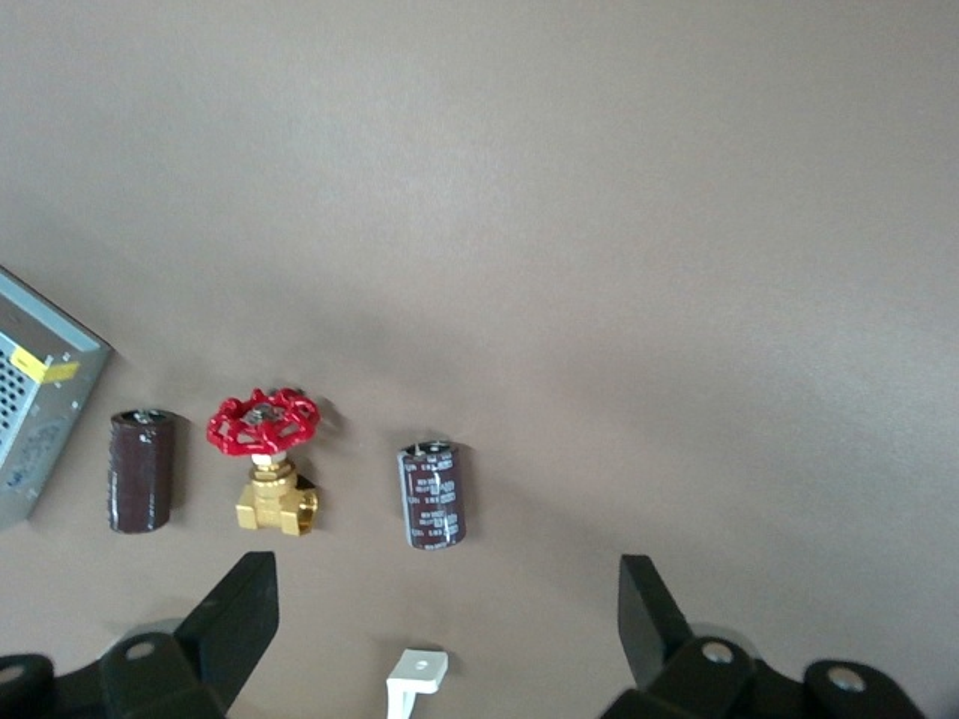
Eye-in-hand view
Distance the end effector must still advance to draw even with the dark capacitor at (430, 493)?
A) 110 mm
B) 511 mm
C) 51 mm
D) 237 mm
A
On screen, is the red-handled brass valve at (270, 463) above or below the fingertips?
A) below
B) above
B
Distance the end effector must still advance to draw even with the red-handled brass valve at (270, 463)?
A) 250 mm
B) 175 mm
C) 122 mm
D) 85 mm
C
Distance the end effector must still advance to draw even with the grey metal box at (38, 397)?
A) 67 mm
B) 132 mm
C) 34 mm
B
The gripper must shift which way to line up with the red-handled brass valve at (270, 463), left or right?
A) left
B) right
A
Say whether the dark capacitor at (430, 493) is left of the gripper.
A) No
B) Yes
B
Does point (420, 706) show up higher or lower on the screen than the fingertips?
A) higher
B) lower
B
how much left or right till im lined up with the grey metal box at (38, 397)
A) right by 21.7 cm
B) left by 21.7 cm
B
